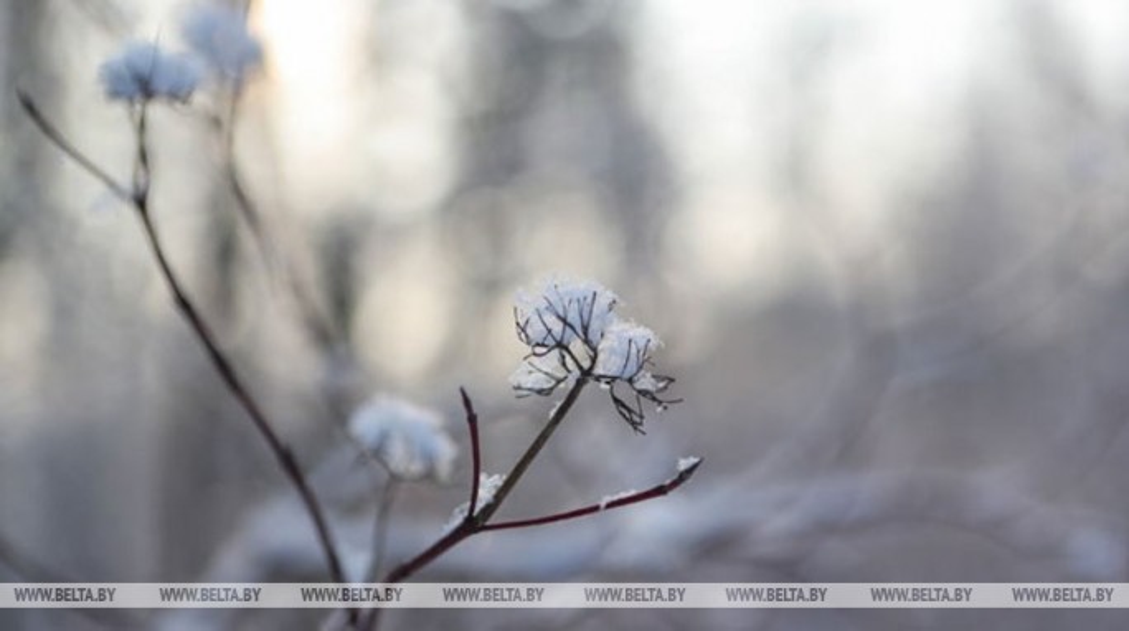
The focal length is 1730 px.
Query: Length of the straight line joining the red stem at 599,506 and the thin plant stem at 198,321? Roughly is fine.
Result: ~11 cm.
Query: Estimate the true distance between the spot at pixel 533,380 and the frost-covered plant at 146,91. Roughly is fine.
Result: ~13 cm.
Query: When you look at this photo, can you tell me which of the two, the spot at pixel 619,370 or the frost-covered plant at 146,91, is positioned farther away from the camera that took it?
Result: The frost-covered plant at 146,91.
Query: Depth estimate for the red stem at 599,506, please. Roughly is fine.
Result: ~37 cm.
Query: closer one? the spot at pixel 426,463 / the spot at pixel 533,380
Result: The spot at pixel 533,380.
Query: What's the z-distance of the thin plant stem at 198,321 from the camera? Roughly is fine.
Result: ~41 cm.
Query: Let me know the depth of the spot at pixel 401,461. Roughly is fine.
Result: ~43 cm.
